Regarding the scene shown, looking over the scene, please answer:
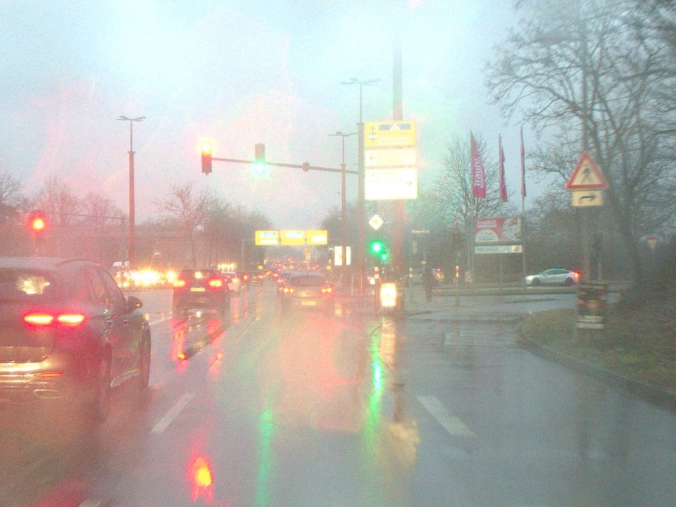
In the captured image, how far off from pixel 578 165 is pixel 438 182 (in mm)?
18338

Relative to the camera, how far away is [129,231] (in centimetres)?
7108

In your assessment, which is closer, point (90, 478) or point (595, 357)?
point (90, 478)

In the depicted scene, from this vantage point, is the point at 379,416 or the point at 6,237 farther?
the point at 379,416

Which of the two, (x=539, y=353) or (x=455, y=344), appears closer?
(x=539, y=353)

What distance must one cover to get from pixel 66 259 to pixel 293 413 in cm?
2976

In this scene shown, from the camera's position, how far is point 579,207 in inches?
779

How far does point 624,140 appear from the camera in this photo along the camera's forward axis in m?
23.9

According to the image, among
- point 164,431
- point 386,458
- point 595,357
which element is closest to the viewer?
point 164,431

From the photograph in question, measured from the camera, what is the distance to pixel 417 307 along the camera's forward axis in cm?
3621

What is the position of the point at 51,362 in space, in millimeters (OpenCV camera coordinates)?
(-2496, 899, 8519)

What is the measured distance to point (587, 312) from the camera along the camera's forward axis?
773 inches

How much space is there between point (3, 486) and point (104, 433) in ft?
3.23

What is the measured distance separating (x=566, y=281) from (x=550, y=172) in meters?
2.10

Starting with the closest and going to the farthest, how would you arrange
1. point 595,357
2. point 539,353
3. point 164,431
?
point 164,431
point 595,357
point 539,353

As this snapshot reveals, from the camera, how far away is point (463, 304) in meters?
37.9

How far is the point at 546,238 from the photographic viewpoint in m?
19.9

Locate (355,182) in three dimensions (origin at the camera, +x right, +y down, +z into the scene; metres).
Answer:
(0.71, -2.61, 38.19)

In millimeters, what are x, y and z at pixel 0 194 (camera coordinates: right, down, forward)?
(-2957, -495, 8581)

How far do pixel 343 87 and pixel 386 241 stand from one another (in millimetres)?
5894

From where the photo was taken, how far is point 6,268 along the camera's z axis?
8576 mm

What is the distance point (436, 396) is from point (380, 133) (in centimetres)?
990

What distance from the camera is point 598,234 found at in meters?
19.7
